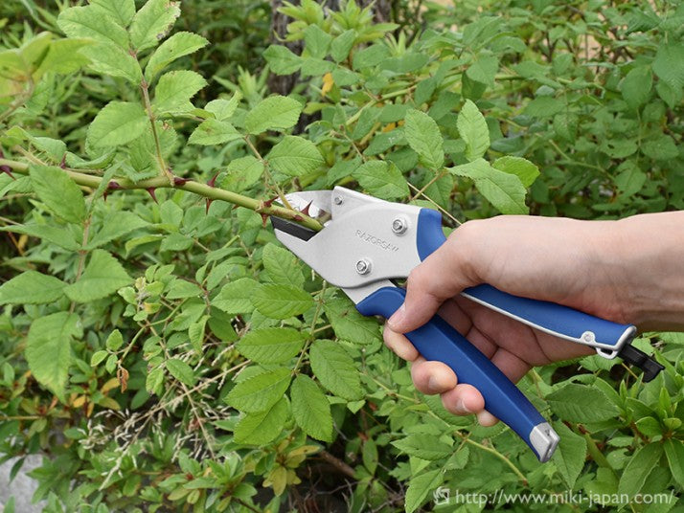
Query: Could you estimate how far the pruning shears is from the camera (cm)? Round it.
Result: 60
Query: The green leaf at (52, 349): more than 80 centimeters from the lens or not? Reply YES or NO.
Result: NO
Query: What's the range from the camera to the blue rubber grip at (525, 306) (cm)? Round it.
Result: 56
Query: i need the depth for the spot at pixel (621, 275)
(Unit: cm) Round it.
Result: 56
Query: The spot at pixel (316, 199) — depth (cm)? Round it.
Result: 64
Query: Say the depth of the spot at pixel (450, 260). (Unit: cm) Round it.
Result: 56
Query: is the spot at pixel (485, 369) further away than 40 centimeters from cam
Reply YES or NO.
Result: YES
